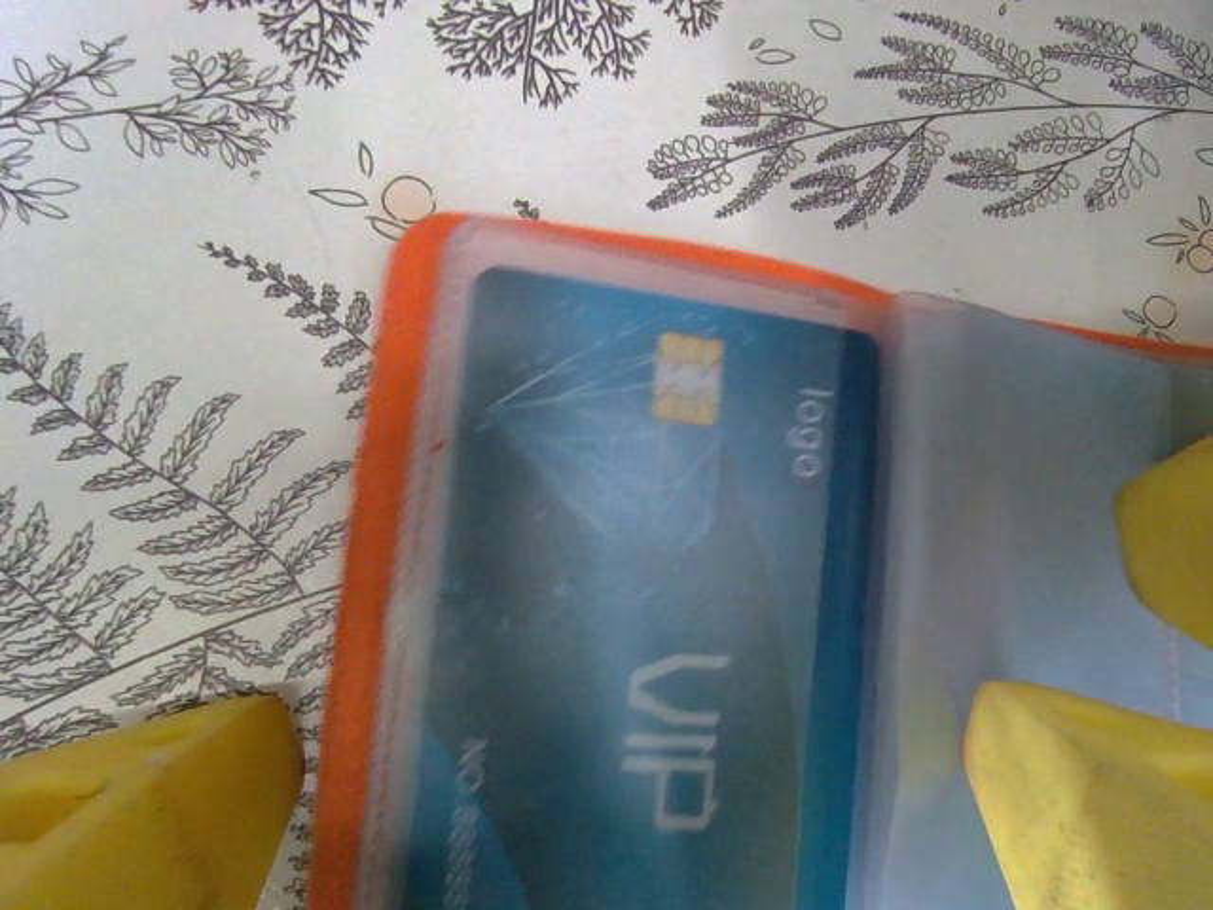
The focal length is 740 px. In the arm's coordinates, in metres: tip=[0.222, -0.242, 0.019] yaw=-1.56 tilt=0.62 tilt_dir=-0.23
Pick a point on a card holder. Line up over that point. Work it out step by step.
Card holder: pixel (389, 567)
Going straight down, the gripper lands at: (627, 726)
Error right in the picture ≈ -0.029 m
Error up in the picture ≈ 0.020 m
Picture right, in the arm's axes = (cos(yaw), sin(yaw)) = (cos(-1.56), sin(-1.56)) = (0.011, -1.000)
Picture up, in the arm's axes = (-sin(yaw), cos(yaw)) = (1.000, 0.011)
Move = error right * picture right + error up * picture up = -0.029 * (0.011, -1.000) + 0.020 * (1.000, 0.011) = (0.020, 0.029) m
Goal = tip + move = (0.222, -0.242) + (0.020, 0.029) = (0.242, -0.213) m
Length of the move = sqrt(0.020^2 + 0.029^2) = 0.035 m
Lined up before moving (within 0.02 m)? 0.035 >= 0.02, so no
